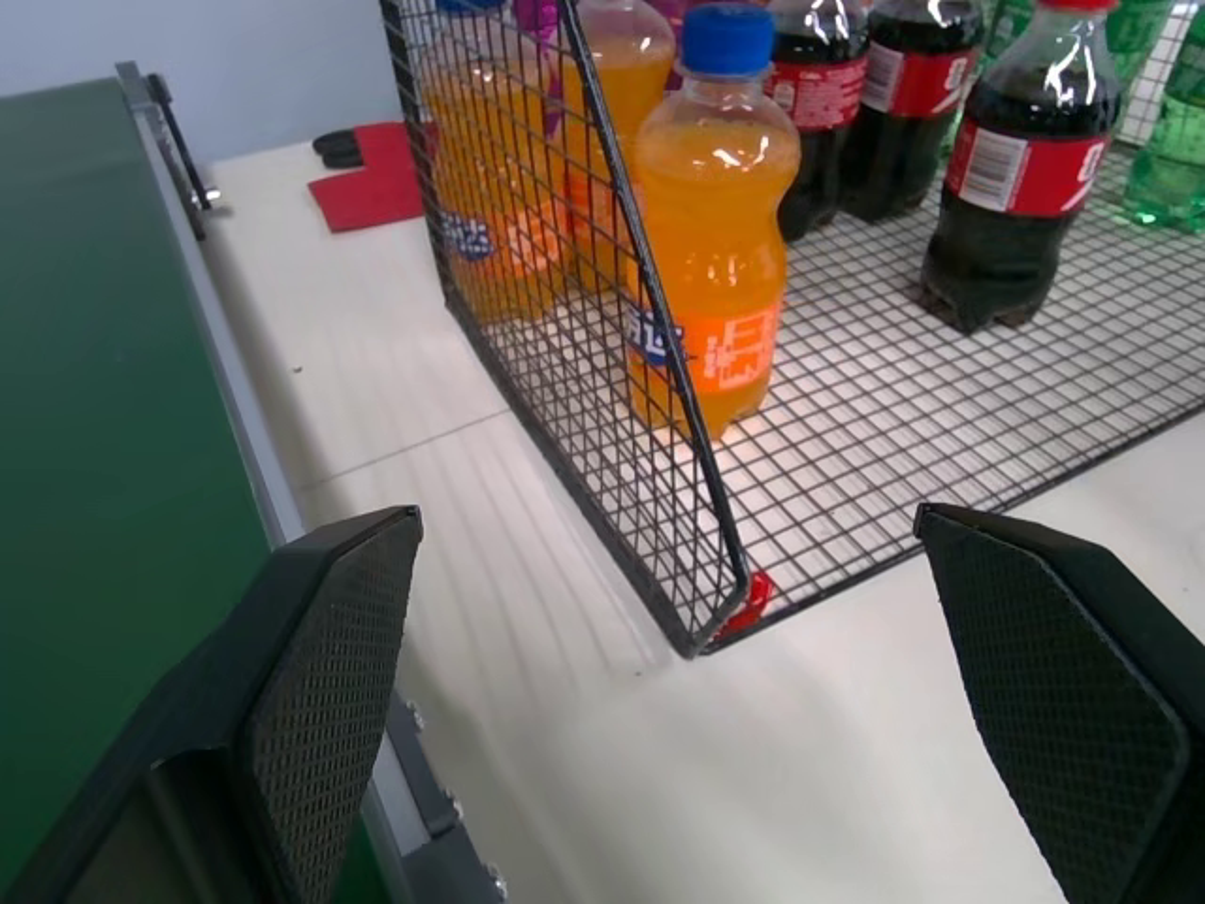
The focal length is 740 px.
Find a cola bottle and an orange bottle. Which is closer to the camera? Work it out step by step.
Cola bottle: pixel (1044, 108), depth ≈ 29.1 cm
Orange bottle: pixel (718, 149), depth ≈ 23.7 cm
Comparison: 23.7 < 29.1
Closer to the camera: orange bottle
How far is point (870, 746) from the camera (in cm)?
21.5
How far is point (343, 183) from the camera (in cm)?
50.6
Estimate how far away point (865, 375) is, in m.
0.34
